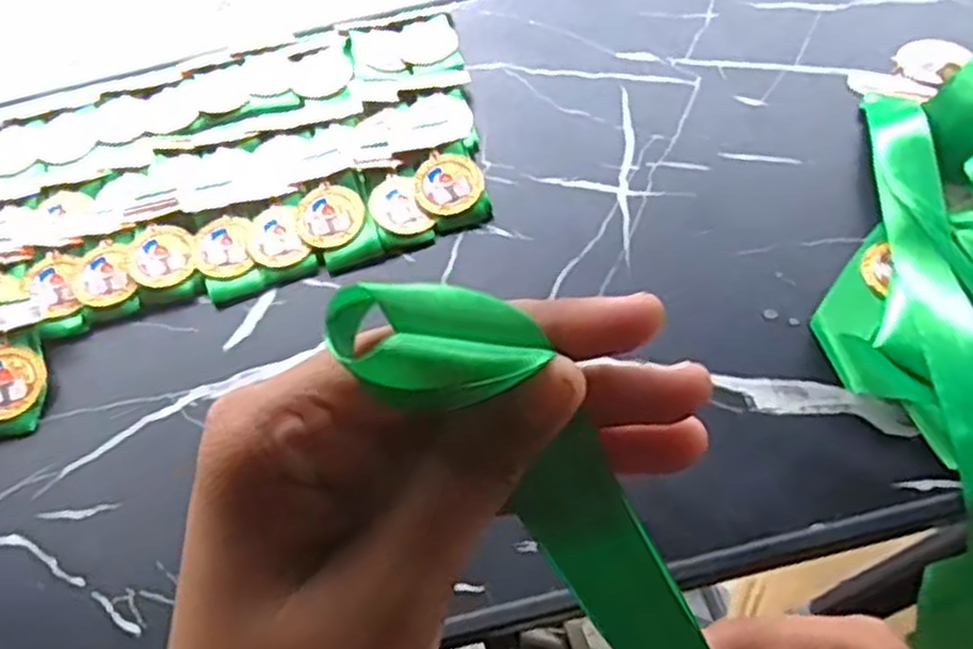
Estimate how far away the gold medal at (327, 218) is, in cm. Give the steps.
Endpoints: (298, 218), (365, 218)
True size ≈ 3.7 cm
Apparent size = 365 - 298 = 67 px
Focal length ≈ 840 px
Distance from the camera = focal length · true size / apparent size = 840 · 3.7 / 67 = 46.4 cm
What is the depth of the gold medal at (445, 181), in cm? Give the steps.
Endpoints: (413, 185), (485, 185)
True size ≈ 4.0 cm
Apparent size = 485 - 413 = 72 px
Distance from the camera = focal length · true size / apparent size = 840 · 4.0 / 72 = 46.7 cm
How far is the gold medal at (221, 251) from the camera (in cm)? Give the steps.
Endpoints: (224, 215), (224, 280)
True size ≈ 3.5 cm
Apparent size = 280 - 215 = 65 px
Distance from the camera = focal length · true size / apparent size = 840 · 3.5 / 65 = 45.2 cm
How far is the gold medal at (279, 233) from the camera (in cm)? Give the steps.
Endpoints: (279, 205), (279, 270)
True size ≈ 3.5 cm
Apparent size = 270 - 205 = 65 px
Distance from the camera = focal length · true size / apparent size = 840 · 3.5 / 65 = 45.2 cm
